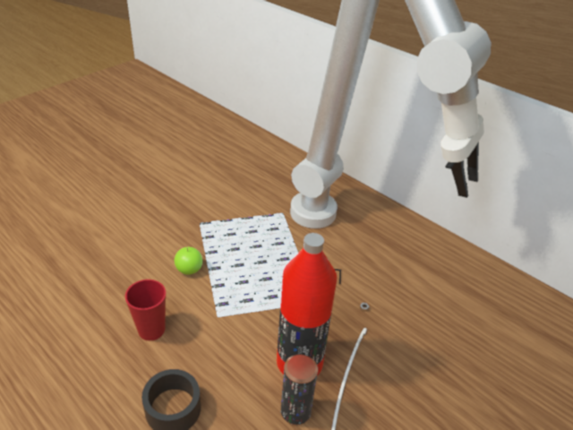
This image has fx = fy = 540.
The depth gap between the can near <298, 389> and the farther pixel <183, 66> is 97cm.
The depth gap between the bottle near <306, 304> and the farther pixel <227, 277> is 32cm.
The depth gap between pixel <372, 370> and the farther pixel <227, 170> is 47cm.
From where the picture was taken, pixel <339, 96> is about 109cm away.
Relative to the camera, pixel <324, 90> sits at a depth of 111cm.
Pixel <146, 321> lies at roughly 98cm from the camera.
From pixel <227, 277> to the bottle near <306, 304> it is 36cm.
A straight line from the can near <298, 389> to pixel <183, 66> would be 130cm long.
